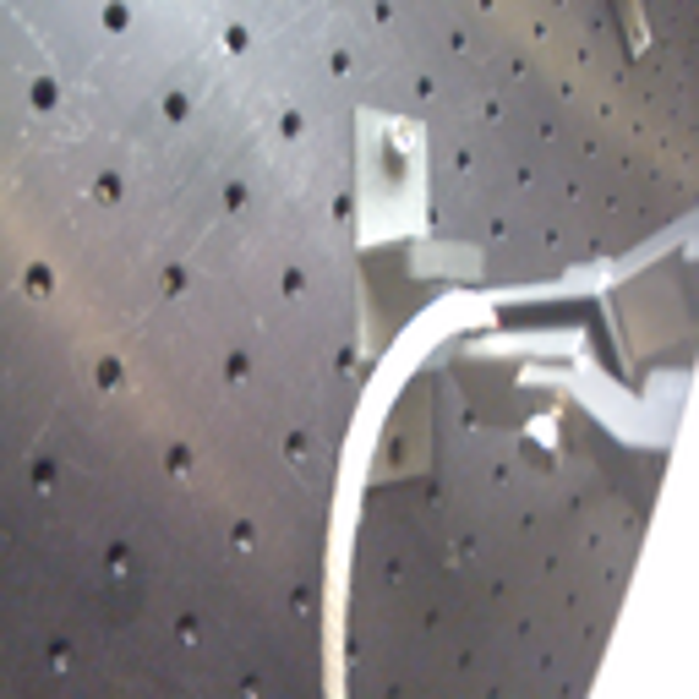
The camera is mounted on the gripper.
**Estimate how far from the lens point column 253, row 576 is.**
0.149 m

**Roughly how far is the fixture at column 401, row 204 from point column 390, row 303 in the actual scene?**
0.024 m

**Could you estimate how far point column 133, row 384 is from the camera?**
0.131 m

